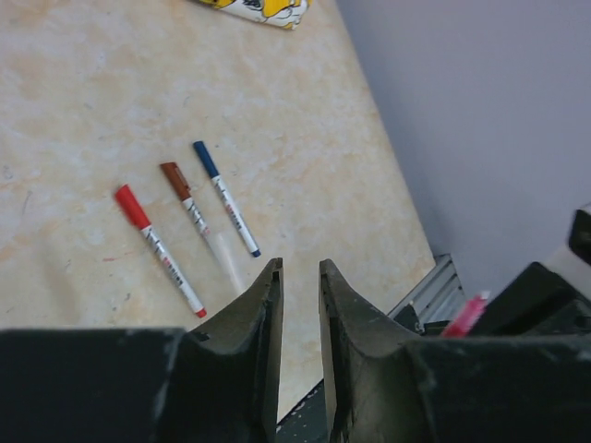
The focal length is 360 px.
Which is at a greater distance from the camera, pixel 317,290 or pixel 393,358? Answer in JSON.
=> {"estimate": "pixel 317,290"}
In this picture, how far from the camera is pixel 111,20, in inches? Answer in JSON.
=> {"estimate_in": 14.2}
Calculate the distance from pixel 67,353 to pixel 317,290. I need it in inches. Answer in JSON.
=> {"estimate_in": 17.5}
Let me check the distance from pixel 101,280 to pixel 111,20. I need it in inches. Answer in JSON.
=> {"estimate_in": 10.2}
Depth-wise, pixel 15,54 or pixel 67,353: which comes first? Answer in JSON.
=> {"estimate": "pixel 67,353"}
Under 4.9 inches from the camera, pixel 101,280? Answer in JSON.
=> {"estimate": false}
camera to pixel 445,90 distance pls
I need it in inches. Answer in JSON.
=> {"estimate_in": 26.1}
